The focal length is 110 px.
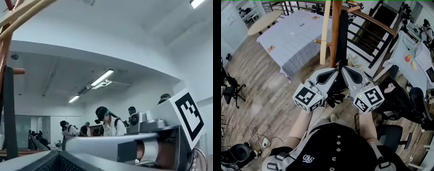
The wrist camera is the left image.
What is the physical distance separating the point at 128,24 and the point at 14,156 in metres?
2.911

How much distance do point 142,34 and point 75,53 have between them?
78.08 inches

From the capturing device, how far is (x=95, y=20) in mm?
1950

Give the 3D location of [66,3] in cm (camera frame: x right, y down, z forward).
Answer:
(-56.7, -148.2, 175.5)

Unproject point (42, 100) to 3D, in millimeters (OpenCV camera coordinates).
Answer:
(-2840, 698, 4596)

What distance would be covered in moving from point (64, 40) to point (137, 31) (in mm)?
1919

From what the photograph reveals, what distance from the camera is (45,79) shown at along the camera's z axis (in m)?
3.993

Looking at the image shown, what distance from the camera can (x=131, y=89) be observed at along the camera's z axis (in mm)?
4658

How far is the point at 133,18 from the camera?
8.812ft

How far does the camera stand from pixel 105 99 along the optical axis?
553.0cm

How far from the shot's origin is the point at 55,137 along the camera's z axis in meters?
4.464

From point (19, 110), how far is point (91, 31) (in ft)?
14.607

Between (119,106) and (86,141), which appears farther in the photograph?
(119,106)

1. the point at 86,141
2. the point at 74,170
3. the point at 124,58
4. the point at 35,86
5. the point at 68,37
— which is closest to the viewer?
the point at 74,170

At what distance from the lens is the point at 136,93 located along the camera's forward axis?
4485mm

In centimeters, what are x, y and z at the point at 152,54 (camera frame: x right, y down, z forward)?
(100.3, -66.2, 260.9)

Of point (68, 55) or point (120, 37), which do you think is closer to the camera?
point (68, 55)

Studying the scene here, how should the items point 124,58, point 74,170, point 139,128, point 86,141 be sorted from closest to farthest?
point 74,170 < point 86,141 < point 139,128 < point 124,58

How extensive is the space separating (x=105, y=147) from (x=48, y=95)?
542.6cm

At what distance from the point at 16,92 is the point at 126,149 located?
533.7cm

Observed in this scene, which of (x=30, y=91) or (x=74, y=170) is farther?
(x=30, y=91)

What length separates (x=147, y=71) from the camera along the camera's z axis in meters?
2.388

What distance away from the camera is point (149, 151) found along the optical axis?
0.126 m
